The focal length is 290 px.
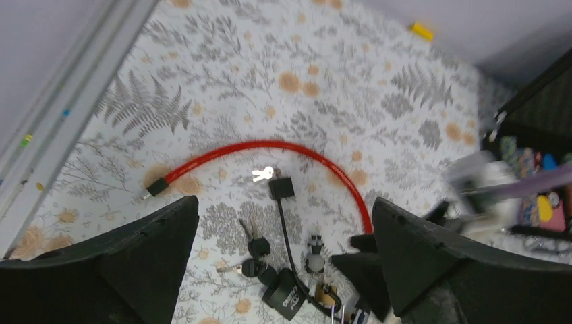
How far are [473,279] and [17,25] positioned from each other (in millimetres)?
498

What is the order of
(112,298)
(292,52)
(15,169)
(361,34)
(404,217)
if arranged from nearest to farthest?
1. (112,298)
2. (404,217)
3. (15,169)
4. (292,52)
5. (361,34)

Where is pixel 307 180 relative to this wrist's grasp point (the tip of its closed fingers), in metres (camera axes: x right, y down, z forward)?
(0.036, 0.007, 0.330)

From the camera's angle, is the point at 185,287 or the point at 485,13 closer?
the point at 185,287

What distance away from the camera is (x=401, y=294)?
10.9 cm

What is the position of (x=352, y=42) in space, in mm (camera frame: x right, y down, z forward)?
(127, -239, 566)

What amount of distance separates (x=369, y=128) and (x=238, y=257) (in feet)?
1.058

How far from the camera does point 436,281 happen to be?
0.273 ft

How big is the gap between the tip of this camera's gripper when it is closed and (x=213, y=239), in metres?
0.302

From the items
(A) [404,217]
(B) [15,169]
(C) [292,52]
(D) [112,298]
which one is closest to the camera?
(D) [112,298]

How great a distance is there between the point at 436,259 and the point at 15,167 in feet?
1.664

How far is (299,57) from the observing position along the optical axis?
52.3 cm

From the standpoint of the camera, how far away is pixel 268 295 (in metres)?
0.407

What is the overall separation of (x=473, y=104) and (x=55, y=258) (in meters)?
0.745

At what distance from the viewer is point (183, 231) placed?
0.127m

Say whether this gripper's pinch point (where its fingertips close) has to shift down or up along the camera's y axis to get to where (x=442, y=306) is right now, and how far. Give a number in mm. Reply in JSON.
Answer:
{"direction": "down", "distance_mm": 21}

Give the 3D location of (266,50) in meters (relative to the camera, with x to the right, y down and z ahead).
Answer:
(-0.036, -0.200, 0.506)

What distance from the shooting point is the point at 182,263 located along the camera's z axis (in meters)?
0.126

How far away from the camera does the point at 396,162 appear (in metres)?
0.538

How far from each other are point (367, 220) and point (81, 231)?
16.56 inches

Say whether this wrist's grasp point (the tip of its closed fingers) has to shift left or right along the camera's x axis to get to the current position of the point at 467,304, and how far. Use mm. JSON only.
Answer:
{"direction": "right", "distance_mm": 45}

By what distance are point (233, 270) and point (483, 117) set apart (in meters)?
0.609

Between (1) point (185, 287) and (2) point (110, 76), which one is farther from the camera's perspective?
(2) point (110, 76)

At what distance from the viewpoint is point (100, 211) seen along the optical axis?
0.384 metres

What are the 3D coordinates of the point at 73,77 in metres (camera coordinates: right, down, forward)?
(-0.318, -0.130, 0.426)

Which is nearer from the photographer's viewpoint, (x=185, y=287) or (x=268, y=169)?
(x=185, y=287)

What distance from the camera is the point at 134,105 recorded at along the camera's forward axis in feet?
1.390
